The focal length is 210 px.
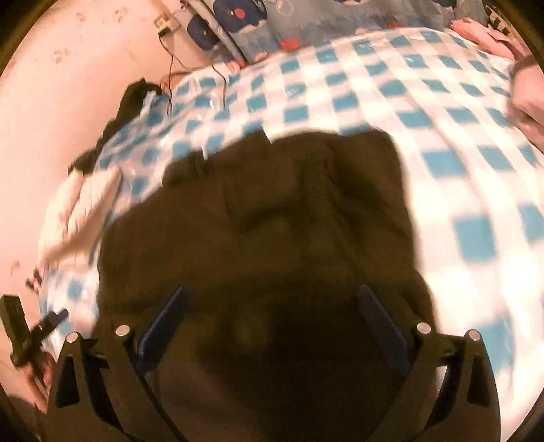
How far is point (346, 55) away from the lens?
398mm

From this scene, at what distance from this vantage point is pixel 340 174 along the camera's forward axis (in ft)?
0.658

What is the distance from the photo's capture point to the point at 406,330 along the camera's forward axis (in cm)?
6.5

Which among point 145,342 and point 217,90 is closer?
point 145,342

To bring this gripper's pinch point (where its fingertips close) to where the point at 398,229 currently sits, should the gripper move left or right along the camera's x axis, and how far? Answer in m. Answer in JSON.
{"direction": "right", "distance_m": 0.109}

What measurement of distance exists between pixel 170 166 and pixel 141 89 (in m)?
0.449

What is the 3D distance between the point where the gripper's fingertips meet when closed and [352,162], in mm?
147

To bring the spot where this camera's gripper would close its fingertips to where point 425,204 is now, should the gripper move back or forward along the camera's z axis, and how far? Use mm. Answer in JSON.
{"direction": "forward", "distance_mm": 46}

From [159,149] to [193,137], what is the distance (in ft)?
0.376

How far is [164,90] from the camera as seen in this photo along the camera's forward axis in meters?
0.593

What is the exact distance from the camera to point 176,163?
37.8cm

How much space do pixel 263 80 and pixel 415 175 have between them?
1.699 feet

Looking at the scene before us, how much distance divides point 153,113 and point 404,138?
705 mm

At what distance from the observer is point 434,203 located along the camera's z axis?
0.557 ft

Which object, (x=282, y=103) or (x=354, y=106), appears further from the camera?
(x=282, y=103)

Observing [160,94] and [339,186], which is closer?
[339,186]

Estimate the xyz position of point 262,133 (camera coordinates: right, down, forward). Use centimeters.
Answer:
(-2.0, -18.0, 36.7)

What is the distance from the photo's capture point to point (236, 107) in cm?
52.3

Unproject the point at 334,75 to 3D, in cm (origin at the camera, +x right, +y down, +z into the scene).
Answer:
(15.1, -37.8, 40.1)

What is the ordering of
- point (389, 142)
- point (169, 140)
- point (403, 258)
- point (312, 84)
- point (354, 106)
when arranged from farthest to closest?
1. point (169, 140)
2. point (312, 84)
3. point (354, 106)
4. point (389, 142)
5. point (403, 258)

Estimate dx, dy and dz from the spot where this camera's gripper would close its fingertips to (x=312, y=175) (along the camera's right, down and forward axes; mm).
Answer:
(40, -90, 79)

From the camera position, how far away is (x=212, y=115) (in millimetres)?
559

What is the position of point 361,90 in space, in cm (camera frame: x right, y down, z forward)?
(18.7, -29.0, 34.3)

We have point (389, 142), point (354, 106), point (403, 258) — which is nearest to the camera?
point (403, 258)

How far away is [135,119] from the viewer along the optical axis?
49.2cm

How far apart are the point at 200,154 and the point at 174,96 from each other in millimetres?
417

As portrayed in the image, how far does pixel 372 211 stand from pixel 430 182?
0.306ft
